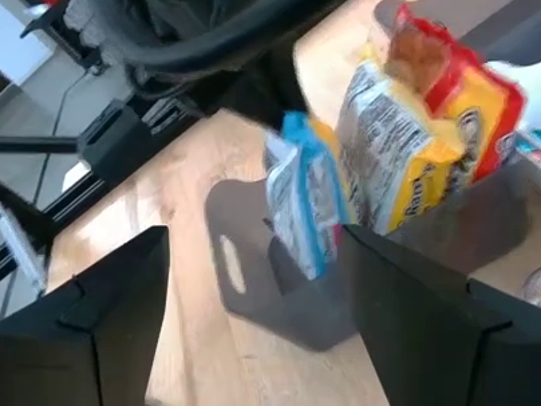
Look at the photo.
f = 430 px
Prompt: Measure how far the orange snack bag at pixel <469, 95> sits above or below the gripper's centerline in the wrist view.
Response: Nudge it 1.2 centimetres up.

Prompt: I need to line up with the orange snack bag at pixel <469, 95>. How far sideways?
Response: About 12.3 centimetres right.

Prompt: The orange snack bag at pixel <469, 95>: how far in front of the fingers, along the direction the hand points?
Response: 12.7 centimetres forward.

